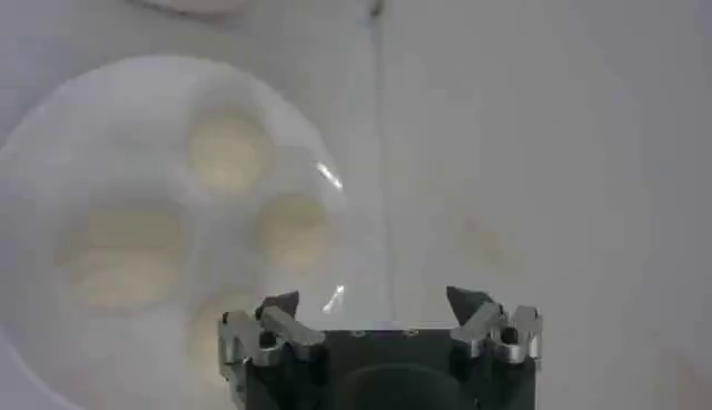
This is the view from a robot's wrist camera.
Q: What distance separates the white plate near x=95, y=148 from the camera, in m? Round it.
A: 0.27 meters
Q: The round white dough bun near x=230, y=144: how wide, in m? Round it.
A: 0.08 meters
Q: The white plate near x=95, y=148 is how far from the round white dough bun near x=230, y=144, in m? Round it.
A: 0.11 meters
